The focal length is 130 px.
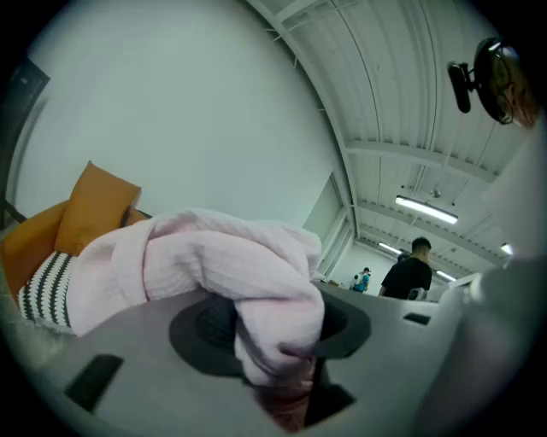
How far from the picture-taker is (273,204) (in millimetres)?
1475

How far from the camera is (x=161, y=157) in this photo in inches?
25.93

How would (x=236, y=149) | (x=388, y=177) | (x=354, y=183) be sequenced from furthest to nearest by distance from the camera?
(x=354, y=183) → (x=388, y=177) → (x=236, y=149)

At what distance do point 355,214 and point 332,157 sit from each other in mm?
2355

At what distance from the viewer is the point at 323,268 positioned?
382.4cm

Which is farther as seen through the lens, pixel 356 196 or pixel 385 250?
pixel 385 250

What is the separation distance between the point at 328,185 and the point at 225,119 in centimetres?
223.3

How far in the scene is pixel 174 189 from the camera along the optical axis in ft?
2.616

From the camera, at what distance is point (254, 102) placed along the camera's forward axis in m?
0.887

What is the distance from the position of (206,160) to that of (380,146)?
228.3 centimetres

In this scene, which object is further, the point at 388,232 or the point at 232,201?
the point at 388,232

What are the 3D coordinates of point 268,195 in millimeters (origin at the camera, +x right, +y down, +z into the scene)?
(-49, -265, 1375)

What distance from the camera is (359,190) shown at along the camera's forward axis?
2.846 metres

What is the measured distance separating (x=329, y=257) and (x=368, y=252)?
1.959 m

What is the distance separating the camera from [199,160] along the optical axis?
0.837m

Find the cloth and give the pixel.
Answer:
(214, 265)

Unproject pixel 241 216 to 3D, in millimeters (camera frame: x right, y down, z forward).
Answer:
(-315, -30, 1251)

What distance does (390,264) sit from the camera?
144.98 inches
